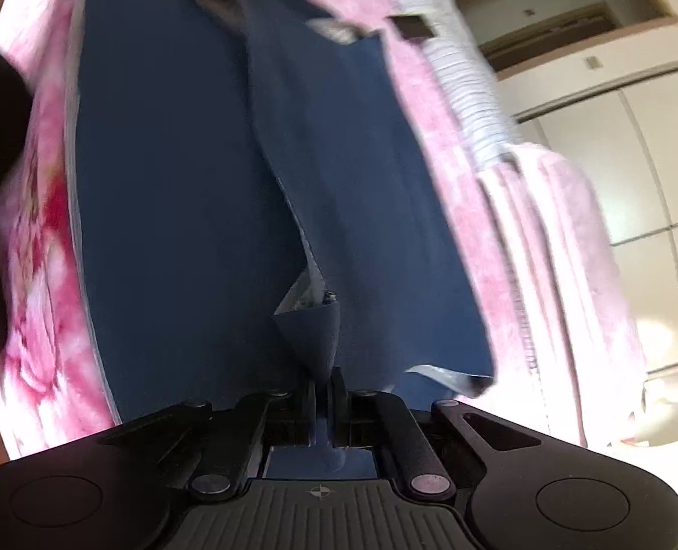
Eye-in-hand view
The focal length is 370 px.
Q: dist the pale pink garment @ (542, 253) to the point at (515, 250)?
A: 62 mm.
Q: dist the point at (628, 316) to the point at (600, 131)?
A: 1604 mm.
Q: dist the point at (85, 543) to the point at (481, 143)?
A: 901 mm.
